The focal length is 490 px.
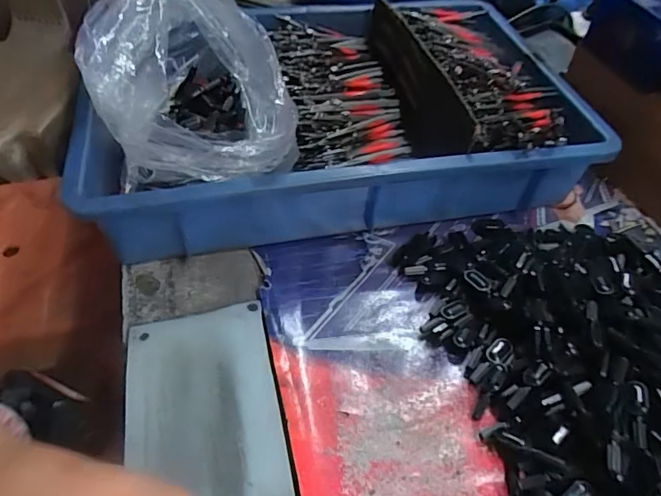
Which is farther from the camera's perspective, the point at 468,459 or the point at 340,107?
the point at 340,107

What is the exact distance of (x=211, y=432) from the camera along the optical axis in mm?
303

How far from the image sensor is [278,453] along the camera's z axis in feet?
0.98

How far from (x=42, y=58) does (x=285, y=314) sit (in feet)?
3.41

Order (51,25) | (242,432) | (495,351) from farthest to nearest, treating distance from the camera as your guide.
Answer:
(51,25) → (495,351) → (242,432)

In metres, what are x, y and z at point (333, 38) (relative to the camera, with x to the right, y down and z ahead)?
(0.004, -0.225, 0.537)

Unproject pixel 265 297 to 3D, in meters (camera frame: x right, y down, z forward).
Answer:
(-0.050, 0.038, 0.381)

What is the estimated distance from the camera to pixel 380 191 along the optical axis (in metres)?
0.38

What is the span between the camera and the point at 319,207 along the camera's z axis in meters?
0.39

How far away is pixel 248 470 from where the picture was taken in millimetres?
292

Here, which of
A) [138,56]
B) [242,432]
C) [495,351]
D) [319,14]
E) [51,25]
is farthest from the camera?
[51,25]

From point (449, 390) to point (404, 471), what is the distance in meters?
0.07

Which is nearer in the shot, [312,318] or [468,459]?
[468,459]

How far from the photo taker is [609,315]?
1.075ft

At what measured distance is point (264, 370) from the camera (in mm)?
333

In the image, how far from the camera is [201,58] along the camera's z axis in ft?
1.69

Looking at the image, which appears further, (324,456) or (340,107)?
(340,107)

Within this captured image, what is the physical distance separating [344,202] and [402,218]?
6.9 centimetres

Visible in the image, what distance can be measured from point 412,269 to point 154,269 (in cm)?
20.7

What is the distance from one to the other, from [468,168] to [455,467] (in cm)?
21.7

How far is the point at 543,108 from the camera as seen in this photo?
0.45 meters

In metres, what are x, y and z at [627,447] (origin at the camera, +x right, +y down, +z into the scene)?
(0.173, 0.116, 0.278)

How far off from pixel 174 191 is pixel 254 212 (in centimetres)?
6.3
